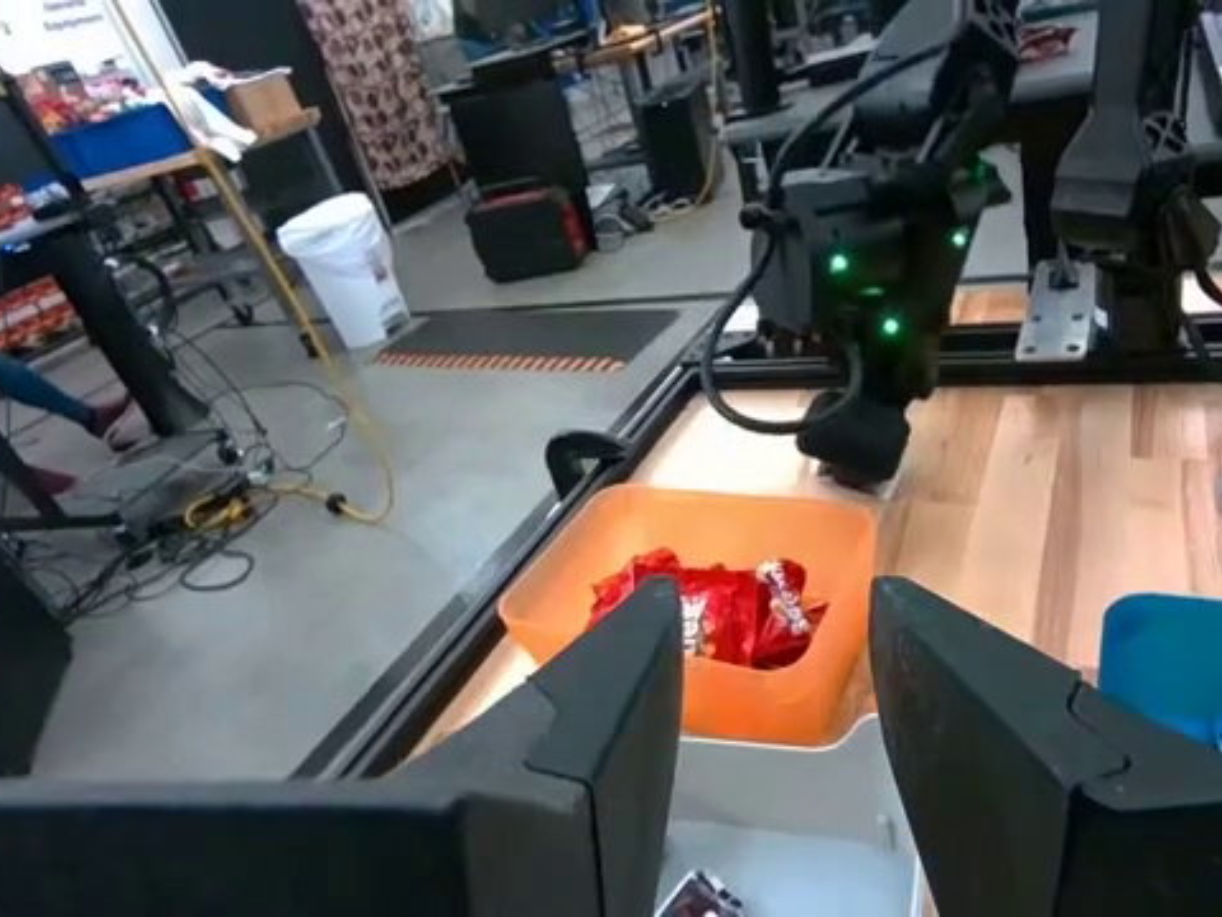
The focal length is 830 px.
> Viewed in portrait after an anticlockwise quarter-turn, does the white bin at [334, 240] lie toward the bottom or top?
bottom
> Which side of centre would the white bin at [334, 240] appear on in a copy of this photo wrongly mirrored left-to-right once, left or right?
right
